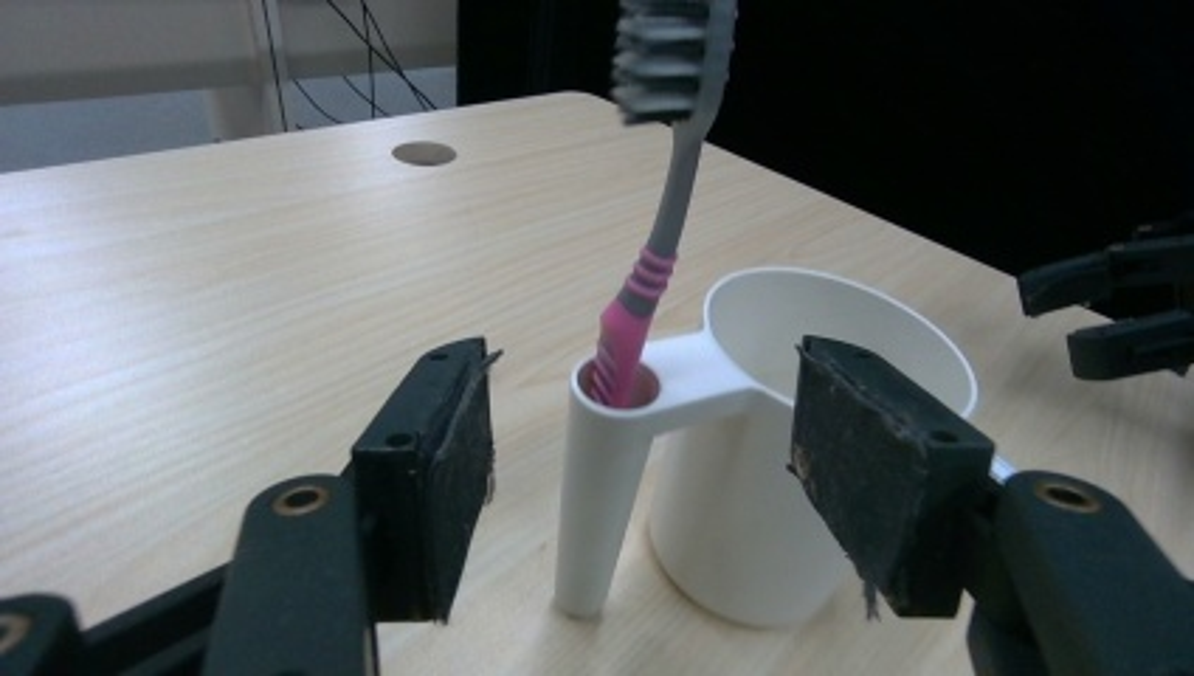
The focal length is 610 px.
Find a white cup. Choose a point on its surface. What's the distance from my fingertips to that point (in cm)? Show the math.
Where the fingertips would meet: at (652, 373), depth ≈ 11.2 cm
White cup: at (747, 553), depth ≈ 18.0 cm
Ahead = object depth − fingertip depth = 18.0 − 11.2 = 6.8 cm
Right of the fingertips ≈ 3.5 cm
Down from the fingertips ≈ 5.7 cm
Total distance = √(ahead² + right² + down²) = √(6.8² + 3.5² + 5.7²) = 9.5 cm
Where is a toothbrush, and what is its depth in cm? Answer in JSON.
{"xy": [674, 32], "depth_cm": 9.7}
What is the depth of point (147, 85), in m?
1.27
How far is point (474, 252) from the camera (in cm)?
36.9
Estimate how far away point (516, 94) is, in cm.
135.9
